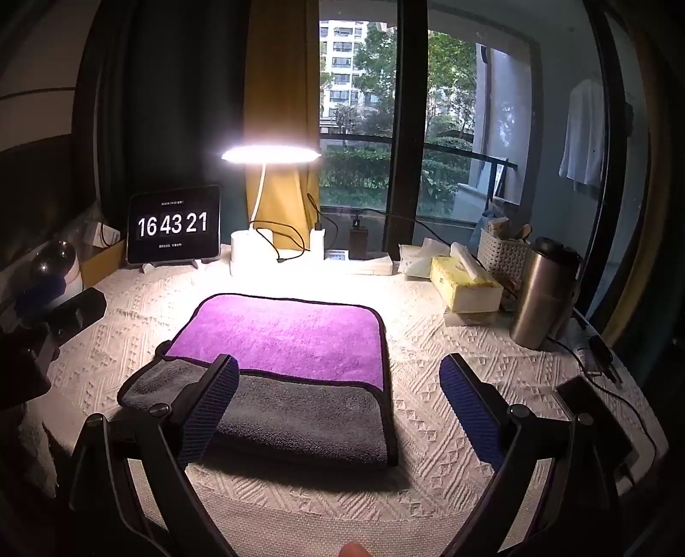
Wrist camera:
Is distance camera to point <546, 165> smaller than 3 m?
yes
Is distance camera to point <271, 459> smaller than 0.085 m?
no
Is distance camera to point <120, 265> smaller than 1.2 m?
yes
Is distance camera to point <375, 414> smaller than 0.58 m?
yes
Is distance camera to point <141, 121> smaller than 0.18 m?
no
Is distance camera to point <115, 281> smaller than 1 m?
yes
